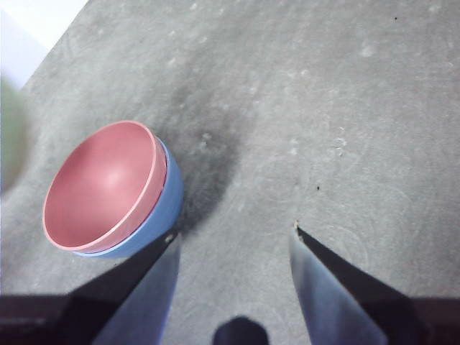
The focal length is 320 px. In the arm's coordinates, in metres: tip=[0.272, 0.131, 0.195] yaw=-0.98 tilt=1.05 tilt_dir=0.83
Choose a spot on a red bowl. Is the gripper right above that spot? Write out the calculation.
Red bowl: at (106, 188)
Where the gripper would land: (317, 323)
Offset right in the picture ≈ -0.233 m
Offset up in the picture ≈ 0.163 m
Picture right, in the arm's axes = (cos(yaw), sin(yaw)) = (cos(-0.98), sin(-0.98)) = (0.557, -0.830)
Picture up, in the arm's axes = (-sin(yaw), cos(yaw)) = (0.830, 0.557)
Move = offset right * picture right + offset up * picture up = -0.233 * (0.557, -0.830) + 0.163 * (0.830, 0.557) = (0.006, 0.284) m
New position = tip + move = (0.272, 0.131) + (0.006, 0.284) = (0.278, 0.415) m
Distance to move = sqrt(0.006^2 + 0.284^2) = 0.284 m
Lined up (within 0.02 m)? 0.284 >= 0.02, so no
